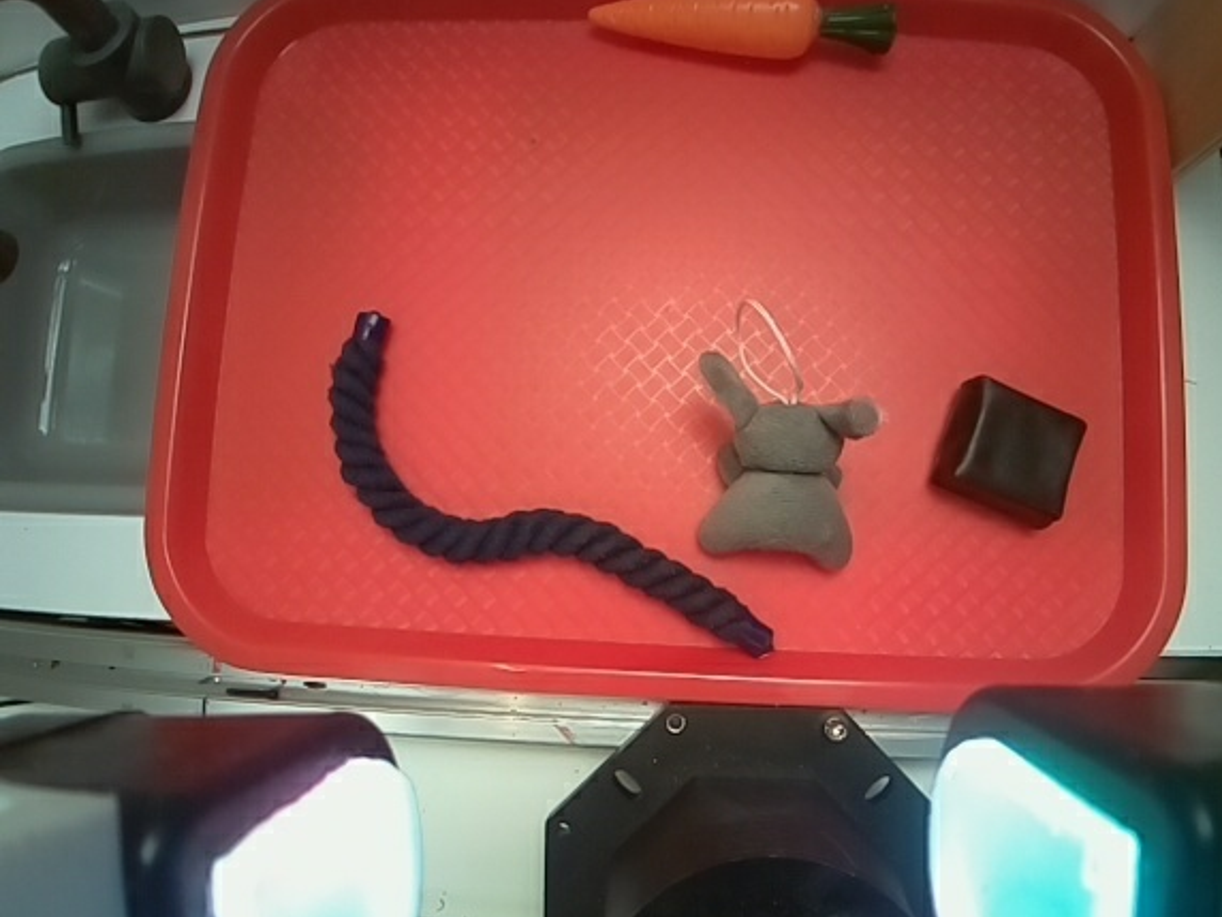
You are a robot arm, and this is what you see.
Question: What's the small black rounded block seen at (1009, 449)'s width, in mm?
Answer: 51 millimetres

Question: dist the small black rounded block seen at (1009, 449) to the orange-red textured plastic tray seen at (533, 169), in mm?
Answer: 226 millimetres

